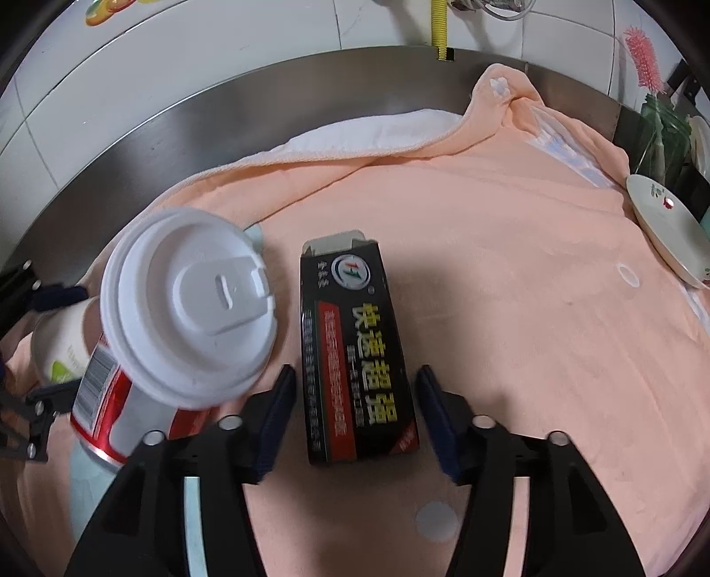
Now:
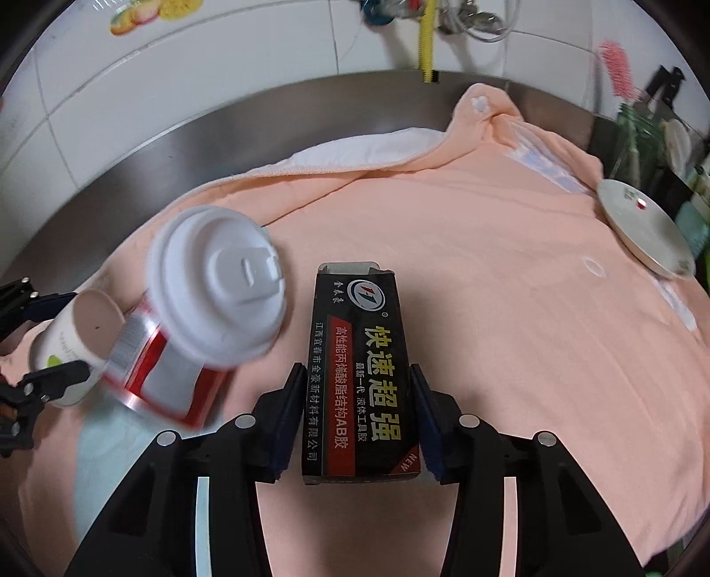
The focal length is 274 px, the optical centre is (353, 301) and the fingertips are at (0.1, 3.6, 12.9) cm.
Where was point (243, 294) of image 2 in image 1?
[220, 321]
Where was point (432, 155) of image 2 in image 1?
[449, 140]
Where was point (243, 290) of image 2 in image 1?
[219, 316]
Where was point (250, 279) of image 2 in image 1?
[228, 300]
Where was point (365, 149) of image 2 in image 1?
[374, 133]
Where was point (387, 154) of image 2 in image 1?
[399, 138]
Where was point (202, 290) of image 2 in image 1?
[165, 319]
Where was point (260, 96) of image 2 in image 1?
[255, 75]
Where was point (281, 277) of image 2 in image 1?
[269, 294]
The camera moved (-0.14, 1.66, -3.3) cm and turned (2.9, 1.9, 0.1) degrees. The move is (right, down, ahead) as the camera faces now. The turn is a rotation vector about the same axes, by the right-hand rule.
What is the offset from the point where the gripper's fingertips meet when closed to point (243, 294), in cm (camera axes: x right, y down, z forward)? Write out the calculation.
In image 1: (220, 321)
Lens distortion: small
With the camera's turn undone = (220, 321) rotated by (-2.9, -1.9, -0.1) degrees = (208, 336)
Disparity in y = 336 - 294 = 42 px
Pixels from centre = 336 - 301 = 35 px
Depth = (focal length * move down - pixels from centre * move ahead) / disparity = (274 * 1.66 - 35 * (-3.3)) / 42 = (454.84 - (-115.5)) / 42 = 570.34 / 42 = 13.6 cm
Right of the camera ~ -5.8 cm
Down from the camera ~ -0.4 cm
Offset = (right, down, depth) - fingertips = (-5.8, -0.4, 13.6) - (0.1, 3.6, 12.9) = (-5.9, -4.0, 0.7) cm
Is that point where the fingertips would close? no
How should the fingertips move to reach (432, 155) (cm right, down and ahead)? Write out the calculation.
In image 1: (449, 140)
Lens distortion: too large to triangulate
Estimated depth ~ 26.3 cm
Right of the camera ~ 8.7 cm
Down from the camera ~ -16.2 cm
Offset = (right, down, depth) - fingertips = (8.7, -16.2, 26.3) - (0.1, 3.6, 12.9) = (8.6, -19.8, 13.4) cm
Is that point where the fingertips would close? no
